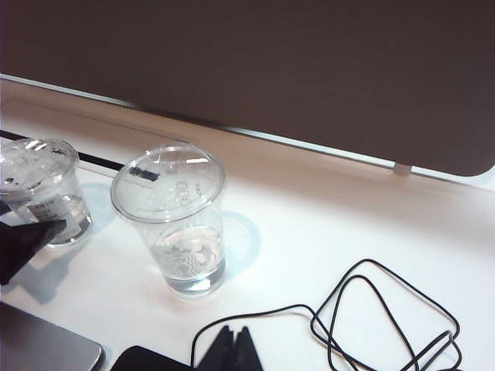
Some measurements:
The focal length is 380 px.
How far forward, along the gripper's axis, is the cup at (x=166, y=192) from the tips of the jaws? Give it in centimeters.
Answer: roughly 20.6 cm
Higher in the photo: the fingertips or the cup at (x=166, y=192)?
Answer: the cup at (x=166, y=192)
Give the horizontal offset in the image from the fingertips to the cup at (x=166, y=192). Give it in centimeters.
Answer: left 8.4 cm
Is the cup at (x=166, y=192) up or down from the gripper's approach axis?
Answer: down
